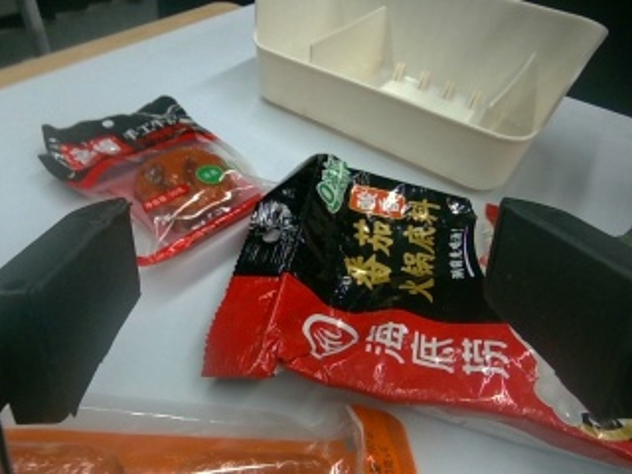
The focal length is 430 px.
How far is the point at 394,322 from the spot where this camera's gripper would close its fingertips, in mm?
106

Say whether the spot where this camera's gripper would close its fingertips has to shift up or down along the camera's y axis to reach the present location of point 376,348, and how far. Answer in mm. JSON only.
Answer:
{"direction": "down", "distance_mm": 52}

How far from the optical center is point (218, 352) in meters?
0.181

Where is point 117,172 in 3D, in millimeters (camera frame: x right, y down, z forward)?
(-124, -40, 258)

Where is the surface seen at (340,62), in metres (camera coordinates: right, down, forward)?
(0.020, -0.149, 0.368)

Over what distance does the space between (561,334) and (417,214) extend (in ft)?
0.592

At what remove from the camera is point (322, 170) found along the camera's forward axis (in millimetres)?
253

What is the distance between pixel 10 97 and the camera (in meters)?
0.327

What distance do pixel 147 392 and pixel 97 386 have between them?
22 millimetres

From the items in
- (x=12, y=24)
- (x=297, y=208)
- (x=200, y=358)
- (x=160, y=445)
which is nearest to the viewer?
(x=160, y=445)

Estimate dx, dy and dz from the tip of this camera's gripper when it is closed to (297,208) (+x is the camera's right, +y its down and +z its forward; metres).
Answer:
(-0.007, -0.011, 0.127)

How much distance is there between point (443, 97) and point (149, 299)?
1.067 ft

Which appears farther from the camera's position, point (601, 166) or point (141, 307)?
point (601, 166)

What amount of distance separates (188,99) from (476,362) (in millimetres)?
303

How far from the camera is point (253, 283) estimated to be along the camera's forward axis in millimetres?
203

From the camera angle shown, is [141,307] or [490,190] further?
[490,190]

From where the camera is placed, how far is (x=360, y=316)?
206 mm

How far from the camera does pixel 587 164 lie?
37.2 centimetres

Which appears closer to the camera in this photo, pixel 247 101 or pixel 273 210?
pixel 273 210

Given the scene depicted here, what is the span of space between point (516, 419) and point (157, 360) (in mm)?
153

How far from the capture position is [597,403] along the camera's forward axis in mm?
74

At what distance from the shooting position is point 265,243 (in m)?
0.220

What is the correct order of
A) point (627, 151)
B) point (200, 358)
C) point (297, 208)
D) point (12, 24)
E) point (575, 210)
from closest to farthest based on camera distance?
point (200, 358), point (297, 208), point (575, 210), point (627, 151), point (12, 24)

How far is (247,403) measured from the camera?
186 mm

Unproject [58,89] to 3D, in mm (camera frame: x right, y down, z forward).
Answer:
(-217, -124, 344)

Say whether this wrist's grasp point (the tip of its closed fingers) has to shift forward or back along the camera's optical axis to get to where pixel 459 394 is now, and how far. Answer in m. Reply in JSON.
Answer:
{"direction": "forward", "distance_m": 0.065}

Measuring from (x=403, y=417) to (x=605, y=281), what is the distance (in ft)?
0.468
